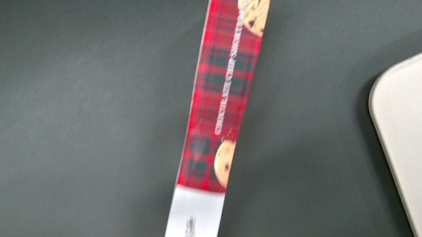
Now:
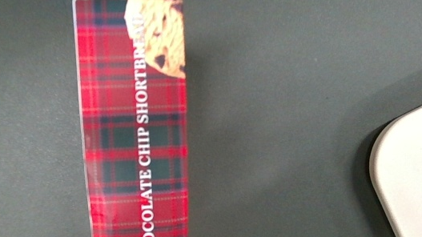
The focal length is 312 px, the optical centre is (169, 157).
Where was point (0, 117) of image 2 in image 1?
[118, 58]
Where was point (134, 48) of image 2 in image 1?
[239, 14]
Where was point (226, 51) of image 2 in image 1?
[274, 17]
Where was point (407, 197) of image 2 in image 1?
[393, 122]
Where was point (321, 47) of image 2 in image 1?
[341, 15]
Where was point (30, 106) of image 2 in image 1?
[139, 52]
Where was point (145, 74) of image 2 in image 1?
[241, 29]
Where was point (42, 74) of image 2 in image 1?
[148, 30]
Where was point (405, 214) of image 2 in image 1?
[390, 134]
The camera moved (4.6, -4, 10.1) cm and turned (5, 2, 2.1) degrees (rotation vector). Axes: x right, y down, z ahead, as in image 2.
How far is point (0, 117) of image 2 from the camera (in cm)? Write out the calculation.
Same point in image 1: (118, 58)
Lens distortion: small
With the camera's turn undone = (118, 58) rotated by (-5, -2, -2.1) degrees = (105, 89)
Disparity in x = 105 - 0 = 105 px
Pixels from centre = 105 - 169 = -64 px
Depth = (focal length * move right - pixels from centre * move ahead) / disparity = (312 * 4.6 - (-64) * 10.1) / 105 = (1435.2 - (-646.4)) / 105 = 2081.6 / 105 = 19.8 cm
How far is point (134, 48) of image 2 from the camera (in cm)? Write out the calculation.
Same point in image 1: (239, 14)
Lens distortion: small
With the camera's turn undone = (239, 14) rotated by (-5, -2, -2.1) degrees = (221, 44)
Disparity in x = 221 - 134 = 87 px
Pixels from centre = 221 - 169 = 52 px
Depth = (focal length * move right - pixels from centre * move ahead) / disparity = (312 * 4.6 - 52 * 10.1) / 87 = (1435.2 - 525.2) / 87 = 910 / 87 = 10.5 cm
